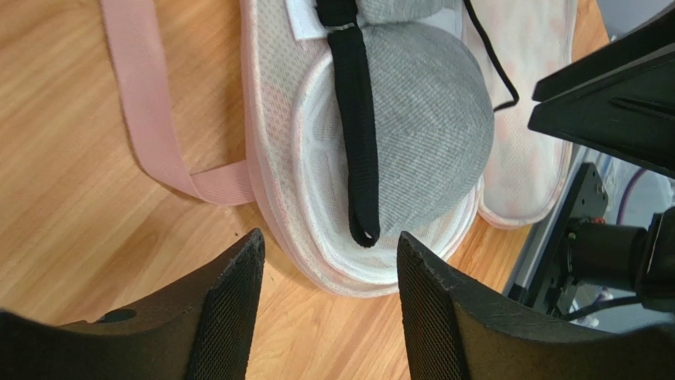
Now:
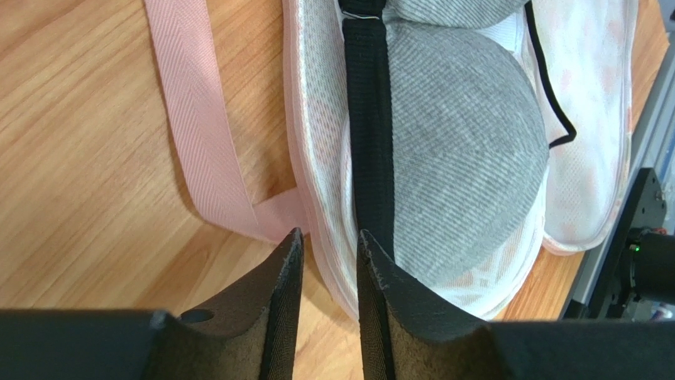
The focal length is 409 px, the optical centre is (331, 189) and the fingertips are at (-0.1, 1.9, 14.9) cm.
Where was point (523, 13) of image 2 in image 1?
out of view
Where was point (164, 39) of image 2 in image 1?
[121, 57]
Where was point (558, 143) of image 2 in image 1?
[502, 107]
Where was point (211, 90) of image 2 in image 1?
[163, 101]
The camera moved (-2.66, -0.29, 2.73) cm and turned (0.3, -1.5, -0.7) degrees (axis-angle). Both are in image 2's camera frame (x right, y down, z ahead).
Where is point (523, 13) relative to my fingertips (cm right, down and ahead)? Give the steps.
In image 1: out of view, so can't triangulate
Depth ≈ 25.8 cm
Right of the camera = (x − centre x) × depth / focal length = (523 − 331) × 25.8 / 409 = 12.1 cm
Down from the camera = (y − centre y) × depth / focal length = (13 − 189) × 25.8 / 409 = -11.1 cm
From the fingertips = (right, down, depth) − fingertips = (12.1, -11.1, 25.8) − (-0.1, 1.9, 14.9) = (12.2, -13.0, 10.9) cm
If I closed now, would that point be between the fingertips? no
